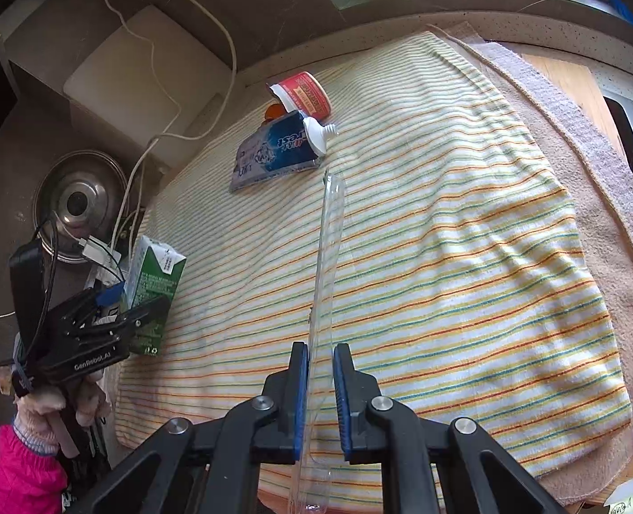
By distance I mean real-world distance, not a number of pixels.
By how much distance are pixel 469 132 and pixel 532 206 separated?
77mm

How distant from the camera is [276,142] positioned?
248mm

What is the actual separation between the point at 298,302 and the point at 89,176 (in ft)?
2.35

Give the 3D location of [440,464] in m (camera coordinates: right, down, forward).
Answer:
(0.037, 0.061, 0.058)

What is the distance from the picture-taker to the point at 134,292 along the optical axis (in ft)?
0.67

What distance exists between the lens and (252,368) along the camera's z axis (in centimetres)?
17.9

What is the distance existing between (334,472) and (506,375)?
10.3 centimetres

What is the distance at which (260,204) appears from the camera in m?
0.27

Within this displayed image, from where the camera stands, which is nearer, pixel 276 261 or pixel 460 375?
pixel 460 375

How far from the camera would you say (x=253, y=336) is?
19.2 cm

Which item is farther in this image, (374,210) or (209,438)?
(374,210)

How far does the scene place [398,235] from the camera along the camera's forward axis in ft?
0.53

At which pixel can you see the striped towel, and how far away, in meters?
[469,257], 0.130 meters

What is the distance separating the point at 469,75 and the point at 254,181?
0.25m

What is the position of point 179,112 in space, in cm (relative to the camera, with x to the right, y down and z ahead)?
(-28.1, -30.5, 46.4)

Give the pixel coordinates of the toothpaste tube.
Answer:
[276,152]

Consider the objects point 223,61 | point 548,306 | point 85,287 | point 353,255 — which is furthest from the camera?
point 85,287

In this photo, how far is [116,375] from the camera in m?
0.33

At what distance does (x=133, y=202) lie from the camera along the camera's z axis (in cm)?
63.8
